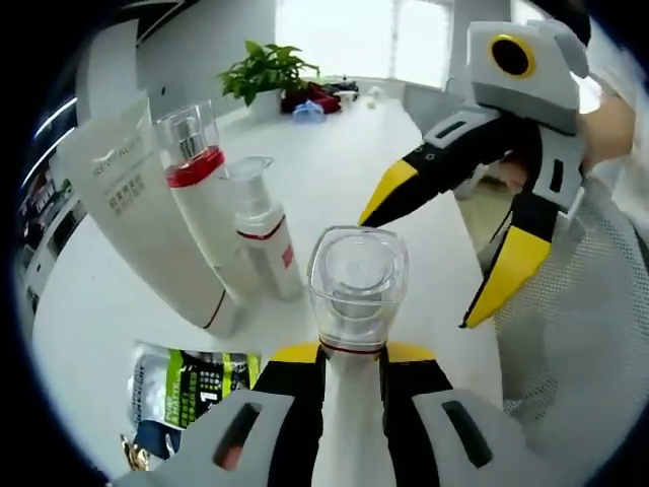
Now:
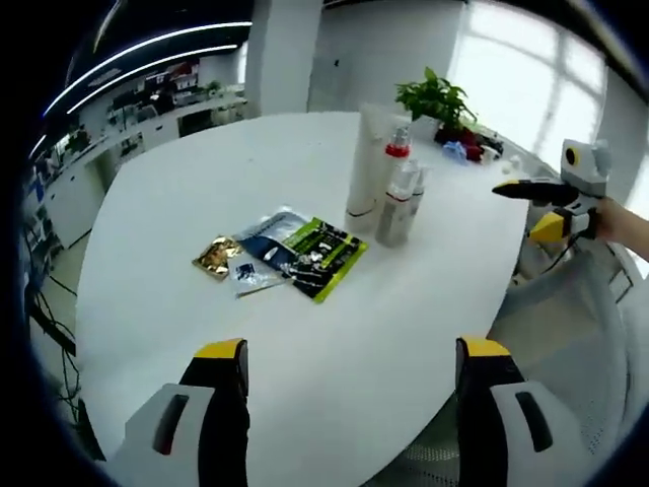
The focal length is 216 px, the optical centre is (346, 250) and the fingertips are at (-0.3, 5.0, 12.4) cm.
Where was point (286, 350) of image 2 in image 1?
out of view
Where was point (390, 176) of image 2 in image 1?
[221, 207]
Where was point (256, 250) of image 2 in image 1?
[156, 447]
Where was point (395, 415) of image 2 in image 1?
out of view
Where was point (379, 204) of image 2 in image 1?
[237, 261]
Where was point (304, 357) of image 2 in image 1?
out of view
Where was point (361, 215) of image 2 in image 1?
[215, 314]
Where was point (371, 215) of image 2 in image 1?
[232, 295]
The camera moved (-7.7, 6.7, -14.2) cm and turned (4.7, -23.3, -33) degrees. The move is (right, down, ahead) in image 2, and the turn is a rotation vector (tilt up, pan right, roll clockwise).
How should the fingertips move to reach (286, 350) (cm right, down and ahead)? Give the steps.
In image 1: out of view, so can't triangulate
Estimated depth: about 18.8 cm
Right of the camera: about -5.8 cm
Down from the camera: about 9.8 cm
Offset = (right, down, depth) - fingertips = (-5.8, 9.8, 18.8) - (-0.3, 5.0, 12.4) = (-5.5, 4.8, 6.4) cm
If I closed now, would that point be between the fingertips? no
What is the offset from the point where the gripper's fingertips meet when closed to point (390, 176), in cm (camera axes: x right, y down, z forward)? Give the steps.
In image 1: (221, 207)
Lens distortion: too large to triangulate
Estimated depth: about 28.5 cm
Right of the camera: about 6.3 cm
Down from the camera: about -10.4 cm
Offset = (right, down, depth) - fingertips = (6.3, -10.4, 28.5) - (-0.3, 5.0, 12.4) = (6.6, -15.4, 16.1) cm
If I closed now, would that point be between the fingertips? no
